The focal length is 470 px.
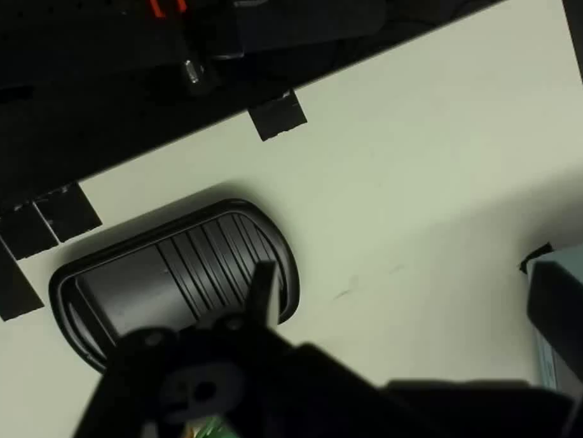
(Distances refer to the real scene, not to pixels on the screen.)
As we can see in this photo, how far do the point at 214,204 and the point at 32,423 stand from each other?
36.8cm

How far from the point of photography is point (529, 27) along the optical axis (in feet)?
1.482

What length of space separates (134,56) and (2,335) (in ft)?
1.138

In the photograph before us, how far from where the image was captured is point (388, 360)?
1.885 ft

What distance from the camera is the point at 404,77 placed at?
464mm

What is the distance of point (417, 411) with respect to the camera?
0.082m

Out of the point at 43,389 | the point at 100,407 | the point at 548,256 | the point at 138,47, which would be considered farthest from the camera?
the point at 43,389

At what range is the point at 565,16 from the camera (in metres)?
0.450

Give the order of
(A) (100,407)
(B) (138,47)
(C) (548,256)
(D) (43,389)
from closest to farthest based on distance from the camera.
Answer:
(A) (100,407) < (B) (138,47) < (C) (548,256) < (D) (43,389)

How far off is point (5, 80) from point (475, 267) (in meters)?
0.534

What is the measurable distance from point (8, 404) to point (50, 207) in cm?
26.1

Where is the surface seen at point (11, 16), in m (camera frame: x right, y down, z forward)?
(-0.273, -0.198, 0.470)

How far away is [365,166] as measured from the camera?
49.2 cm

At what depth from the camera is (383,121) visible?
1.564 feet

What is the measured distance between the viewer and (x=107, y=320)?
53.0 cm

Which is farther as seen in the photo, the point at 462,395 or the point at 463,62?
the point at 463,62

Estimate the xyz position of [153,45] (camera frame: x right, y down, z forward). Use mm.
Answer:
(-134, -168, 460)

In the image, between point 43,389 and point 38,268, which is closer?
point 38,268

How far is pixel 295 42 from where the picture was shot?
45.3 cm

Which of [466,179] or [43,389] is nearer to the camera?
[466,179]

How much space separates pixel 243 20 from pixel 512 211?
13.81 inches

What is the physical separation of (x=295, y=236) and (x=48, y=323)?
0.975 feet

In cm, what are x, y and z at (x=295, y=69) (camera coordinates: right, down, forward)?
(0.5, -15.1, 47.3)
